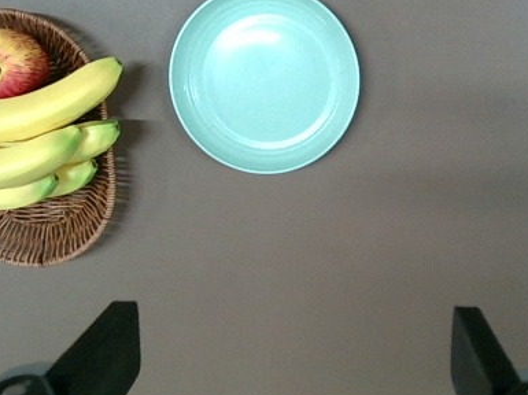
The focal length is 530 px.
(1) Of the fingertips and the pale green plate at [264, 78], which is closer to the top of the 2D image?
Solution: The pale green plate at [264, 78]
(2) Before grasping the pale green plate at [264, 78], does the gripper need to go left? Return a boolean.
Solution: True
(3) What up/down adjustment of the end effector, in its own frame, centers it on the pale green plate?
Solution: 8.6 centimeters up
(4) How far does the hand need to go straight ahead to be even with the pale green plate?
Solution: 41.5 centimeters
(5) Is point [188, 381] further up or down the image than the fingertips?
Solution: Down
